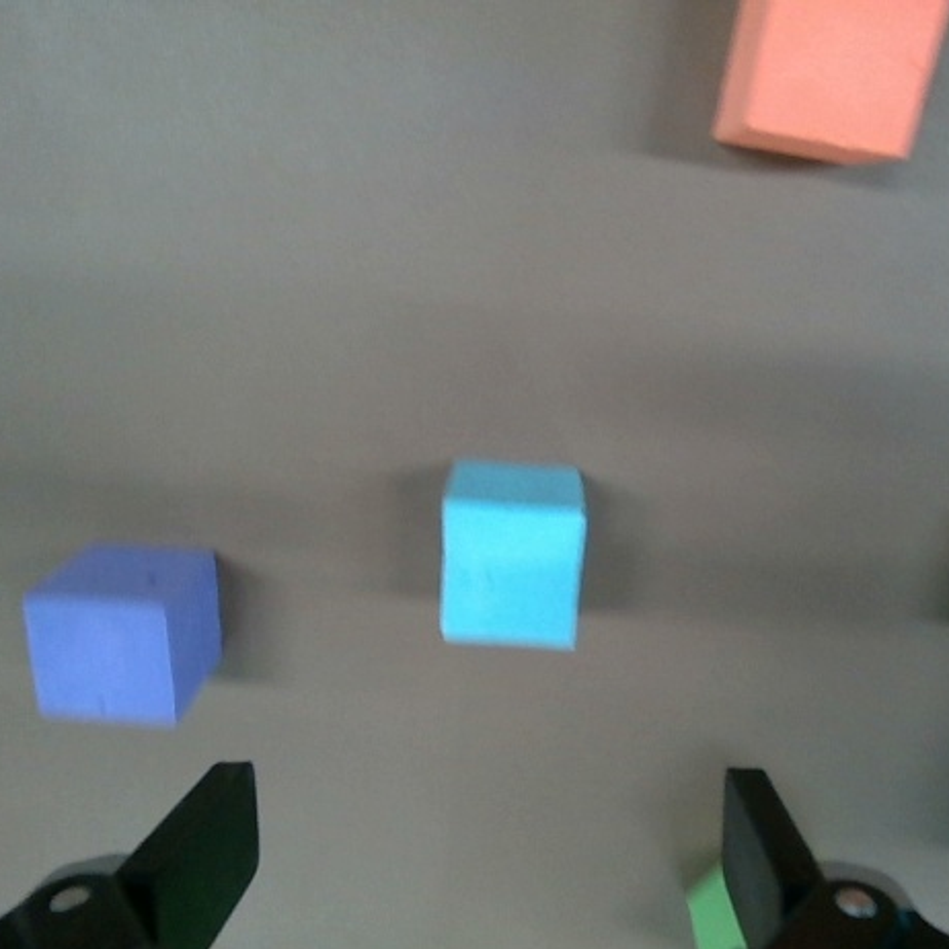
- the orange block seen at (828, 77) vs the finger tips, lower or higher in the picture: higher
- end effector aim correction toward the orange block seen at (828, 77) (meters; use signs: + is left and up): [-0.109, 0.191]
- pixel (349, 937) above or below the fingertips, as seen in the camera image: below
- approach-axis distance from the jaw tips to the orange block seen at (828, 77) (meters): 0.132
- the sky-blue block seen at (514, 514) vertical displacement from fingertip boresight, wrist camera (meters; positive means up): 0.033
